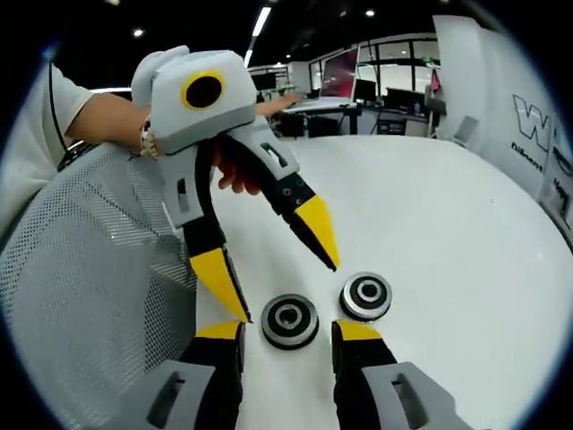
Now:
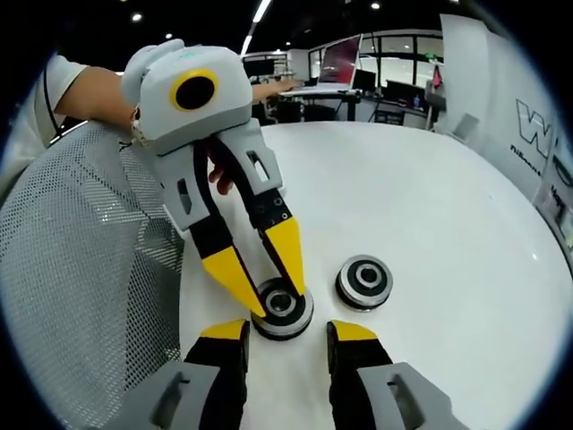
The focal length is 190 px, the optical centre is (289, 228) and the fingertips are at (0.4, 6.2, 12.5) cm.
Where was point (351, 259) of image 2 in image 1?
[353, 276]
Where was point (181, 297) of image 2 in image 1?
[197, 314]
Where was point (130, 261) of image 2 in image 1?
[144, 278]
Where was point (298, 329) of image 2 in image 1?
[304, 339]
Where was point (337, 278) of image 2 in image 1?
[341, 294]
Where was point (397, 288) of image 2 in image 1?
[397, 300]
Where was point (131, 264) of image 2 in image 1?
[145, 282]
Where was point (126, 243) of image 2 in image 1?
[138, 260]
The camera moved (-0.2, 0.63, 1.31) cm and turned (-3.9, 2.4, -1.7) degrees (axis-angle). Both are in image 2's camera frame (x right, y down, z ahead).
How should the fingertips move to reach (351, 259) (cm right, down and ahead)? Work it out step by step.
In image 1: (353, 276)
Lens distortion: small
Corrected for the turn = (353, 276) rotated by (3.9, -2.4, 1.7) degrees = (342, 264)
Shift in x = 342 - 351 = -9 px, too small to triangulate
Depth ~ 13.9 cm
Right of the camera ~ 4.8 cm
Down from the camera ~ 2.4 cm
From the fingertips = (right, down, depth) - fingertips = (4.8, 2.4, 13.9) - (0.4, 6.2, 12.5) = (4.4, -3.8, 1.4) cm
Between the fingers? no
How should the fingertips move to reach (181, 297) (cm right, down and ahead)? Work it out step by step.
In image 1: (197, 314)
Lens distortion: too large to triangulate
Depth ~ 13.7 cm
Right of the camera ~ -9.3 cm
Down from the camera ~ 6.0 cm
From the fingertips = (right, down, depth) - fingertips = (-9.3, 6.0, 13.7) - (0.4, 6.2, 12.5) = (-9.7, -0.2, 1.2) cm
Between the fingers? no
